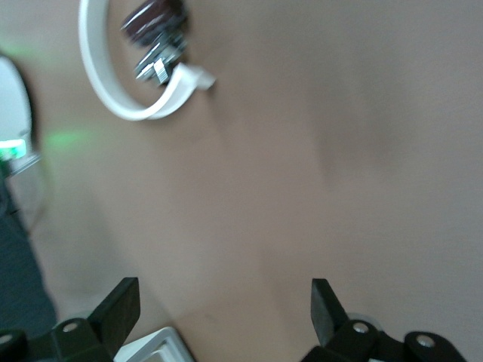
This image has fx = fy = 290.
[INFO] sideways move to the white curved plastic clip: Left 37 millimeters
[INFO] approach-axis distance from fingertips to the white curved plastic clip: 102 millimeters
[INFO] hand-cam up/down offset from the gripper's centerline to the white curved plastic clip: Up 145 millimeters
